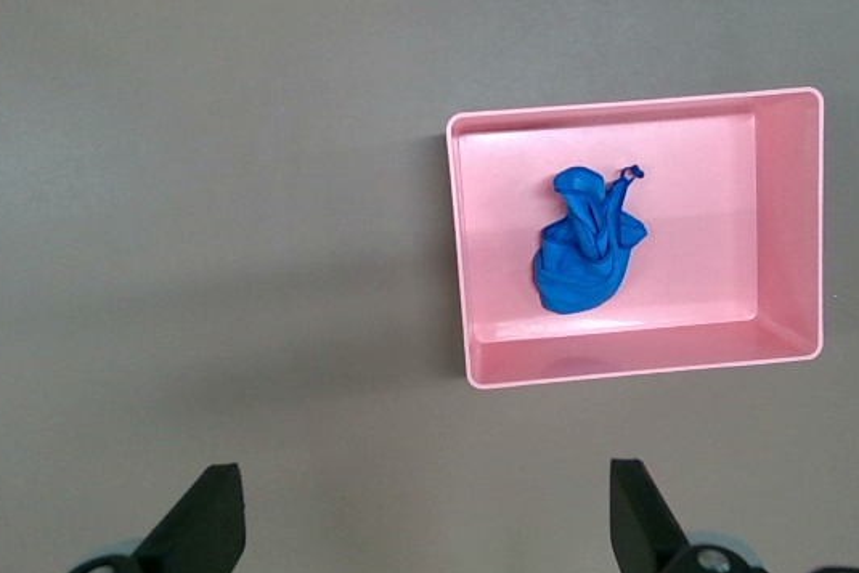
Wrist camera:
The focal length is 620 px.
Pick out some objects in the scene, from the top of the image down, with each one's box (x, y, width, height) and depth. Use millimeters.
1. pink plastic tray: [446, 88, 378, 300]; 642 mm
2. blue cloth: [533, 165, 114, 150]; 604 mm

